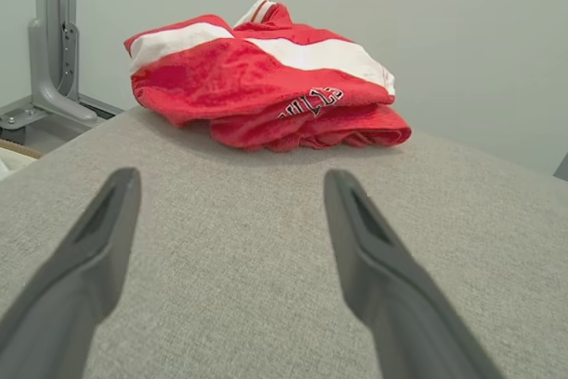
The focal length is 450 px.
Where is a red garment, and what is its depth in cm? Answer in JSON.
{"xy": [286, 87], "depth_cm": 35.3}
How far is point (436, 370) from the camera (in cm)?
6.3
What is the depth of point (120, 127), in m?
0.412
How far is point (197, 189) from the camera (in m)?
0.336
